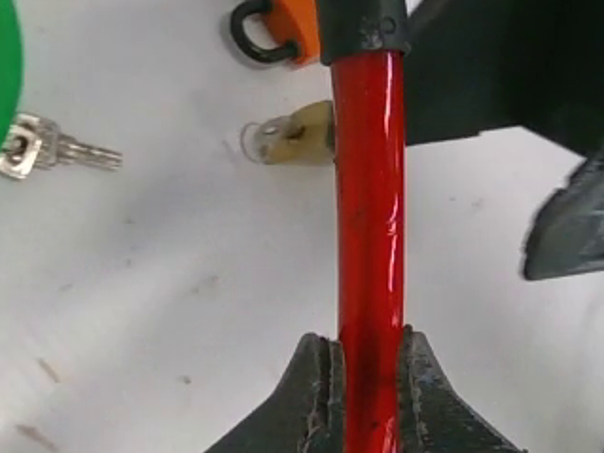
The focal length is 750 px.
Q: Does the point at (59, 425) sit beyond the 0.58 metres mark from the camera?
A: No
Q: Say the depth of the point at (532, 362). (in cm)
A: 41.9 centimetres
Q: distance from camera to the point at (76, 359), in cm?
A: 25.1 centimetres
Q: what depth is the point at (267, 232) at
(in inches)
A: 12.9 inches
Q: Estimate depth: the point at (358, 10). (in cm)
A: 12.7 centimetres
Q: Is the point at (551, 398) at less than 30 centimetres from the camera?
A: No
